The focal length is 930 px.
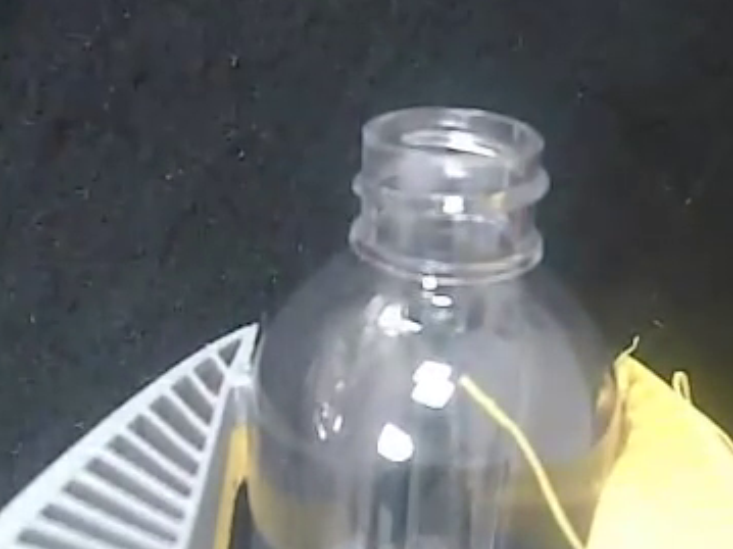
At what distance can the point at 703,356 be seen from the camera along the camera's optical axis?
0.575 ft

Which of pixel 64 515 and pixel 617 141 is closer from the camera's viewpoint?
pixel 64 515

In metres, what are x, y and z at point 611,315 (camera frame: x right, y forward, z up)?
(0.046, 0.174, -0.008)

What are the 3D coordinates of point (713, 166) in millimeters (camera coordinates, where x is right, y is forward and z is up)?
(66, 175, 21)

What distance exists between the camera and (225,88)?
16.8 cm

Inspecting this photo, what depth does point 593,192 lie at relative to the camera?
0.173m

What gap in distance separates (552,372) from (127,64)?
10.1 centimetres

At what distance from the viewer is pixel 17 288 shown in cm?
16.5

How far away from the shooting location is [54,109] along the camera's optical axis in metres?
0.166

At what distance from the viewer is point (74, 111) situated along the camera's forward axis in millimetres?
166

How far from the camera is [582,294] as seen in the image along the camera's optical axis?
6.83 inches

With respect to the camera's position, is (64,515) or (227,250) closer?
(64,515)

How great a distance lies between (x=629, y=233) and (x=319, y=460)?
0.299 ft

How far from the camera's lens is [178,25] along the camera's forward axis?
167 millimetres

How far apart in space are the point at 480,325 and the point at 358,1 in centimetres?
8.5

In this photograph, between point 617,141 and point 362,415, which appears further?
point 617,141
